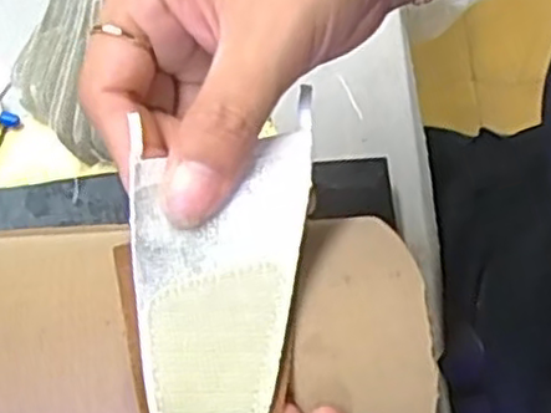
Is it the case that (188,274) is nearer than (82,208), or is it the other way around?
(188,274)

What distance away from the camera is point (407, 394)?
24.3cm

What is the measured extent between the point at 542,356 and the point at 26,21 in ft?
0.975

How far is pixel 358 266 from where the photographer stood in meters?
0.250

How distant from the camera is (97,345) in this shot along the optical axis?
0.744ft

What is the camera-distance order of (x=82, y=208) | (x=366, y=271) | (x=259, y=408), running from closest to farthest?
(x=259, y=408) < (x=366, y=271) < (x=82, y=208)

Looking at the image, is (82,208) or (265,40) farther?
(82,208)

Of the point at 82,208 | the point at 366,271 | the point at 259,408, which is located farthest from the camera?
the point at 82,208

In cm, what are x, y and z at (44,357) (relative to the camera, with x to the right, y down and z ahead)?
(-6.4, 4.2, 22.4)

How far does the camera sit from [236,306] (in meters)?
0.227

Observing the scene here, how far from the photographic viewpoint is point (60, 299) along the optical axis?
0.232 metres

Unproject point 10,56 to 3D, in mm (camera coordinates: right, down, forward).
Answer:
(-135, -77, 417)

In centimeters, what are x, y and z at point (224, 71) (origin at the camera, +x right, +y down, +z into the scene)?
(-1.4, -3.7, 22.8)

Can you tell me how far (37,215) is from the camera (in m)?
0.367

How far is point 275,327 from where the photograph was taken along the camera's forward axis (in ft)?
0.749

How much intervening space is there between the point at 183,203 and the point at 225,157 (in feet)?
0.056

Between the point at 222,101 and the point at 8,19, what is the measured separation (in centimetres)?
24.9

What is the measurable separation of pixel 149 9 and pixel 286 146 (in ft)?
0.180

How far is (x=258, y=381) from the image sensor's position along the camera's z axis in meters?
0.223

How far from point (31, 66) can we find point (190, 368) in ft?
0.743

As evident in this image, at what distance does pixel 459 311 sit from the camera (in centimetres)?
41.2

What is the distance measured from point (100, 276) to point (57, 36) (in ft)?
0.618
